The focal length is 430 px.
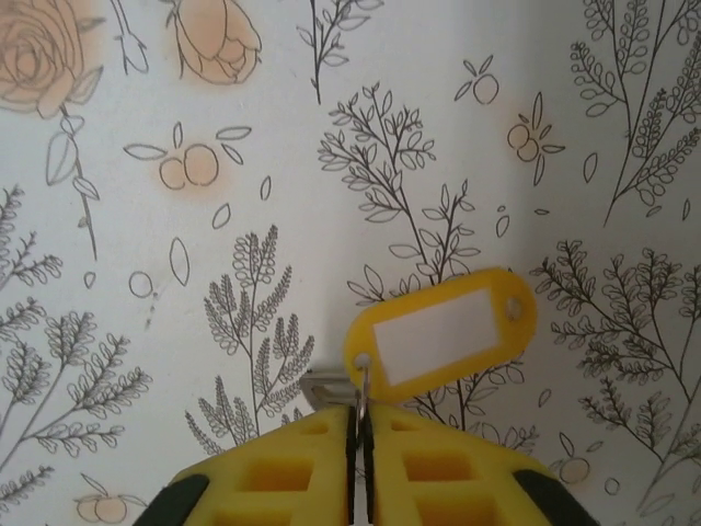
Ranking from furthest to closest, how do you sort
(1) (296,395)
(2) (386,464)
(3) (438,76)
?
(1) (296,395)
(3) (438,76)
(2) (386,464)

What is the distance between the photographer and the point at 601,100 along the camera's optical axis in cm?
9.4

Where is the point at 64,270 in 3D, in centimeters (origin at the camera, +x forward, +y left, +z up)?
(9.9, 6.8, -0.2)

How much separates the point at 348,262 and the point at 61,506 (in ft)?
0.35

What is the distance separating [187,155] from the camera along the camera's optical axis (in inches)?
3.65

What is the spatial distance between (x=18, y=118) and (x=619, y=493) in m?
0.18

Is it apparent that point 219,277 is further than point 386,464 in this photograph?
Yes

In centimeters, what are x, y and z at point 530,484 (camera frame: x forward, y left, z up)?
(5.9, -2.5, -3.1)

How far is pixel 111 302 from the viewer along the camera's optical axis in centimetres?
10.2

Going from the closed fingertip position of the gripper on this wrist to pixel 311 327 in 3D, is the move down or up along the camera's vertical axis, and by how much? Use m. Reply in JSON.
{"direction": "up", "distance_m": 0.020}

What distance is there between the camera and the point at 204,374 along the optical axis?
4.26 inches

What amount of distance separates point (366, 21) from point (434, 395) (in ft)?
0.30

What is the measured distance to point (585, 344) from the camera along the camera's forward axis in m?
0.11

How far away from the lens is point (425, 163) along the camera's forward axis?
3.77 inches

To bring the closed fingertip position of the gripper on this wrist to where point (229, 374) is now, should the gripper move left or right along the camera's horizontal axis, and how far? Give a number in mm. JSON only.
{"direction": "left", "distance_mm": 33}

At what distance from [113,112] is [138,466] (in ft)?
0.30

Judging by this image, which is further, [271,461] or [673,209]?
[673,209]

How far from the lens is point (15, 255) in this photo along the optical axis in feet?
0.32

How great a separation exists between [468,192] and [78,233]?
0.09m

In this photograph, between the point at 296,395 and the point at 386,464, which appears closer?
the point at 386,464

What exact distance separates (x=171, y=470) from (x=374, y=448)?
2.96 inches

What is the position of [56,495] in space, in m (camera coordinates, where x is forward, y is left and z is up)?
(0.117, 0.082, -0.064)

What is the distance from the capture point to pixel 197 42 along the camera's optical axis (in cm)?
8.6

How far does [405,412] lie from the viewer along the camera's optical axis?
8.4 centimetres

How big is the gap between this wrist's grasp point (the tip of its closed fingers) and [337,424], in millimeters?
15

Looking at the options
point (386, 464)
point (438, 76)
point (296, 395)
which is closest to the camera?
point (386, 464)

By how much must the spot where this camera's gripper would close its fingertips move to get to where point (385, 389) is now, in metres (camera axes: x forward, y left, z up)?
(0.009, -0.006, 0.005)
